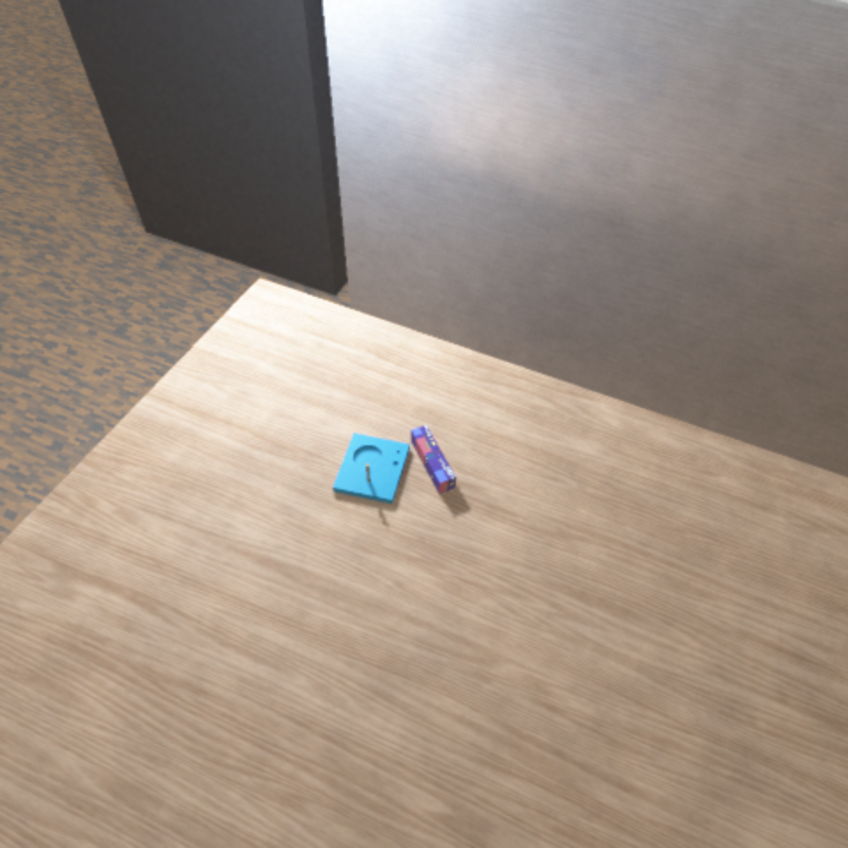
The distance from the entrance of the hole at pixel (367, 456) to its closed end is 0.5 centimeters.
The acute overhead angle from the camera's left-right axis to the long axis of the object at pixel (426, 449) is 66 deg.
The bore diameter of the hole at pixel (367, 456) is 3.6 centimeters.
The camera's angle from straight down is 38 deg.
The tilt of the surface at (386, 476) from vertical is 89 deg.
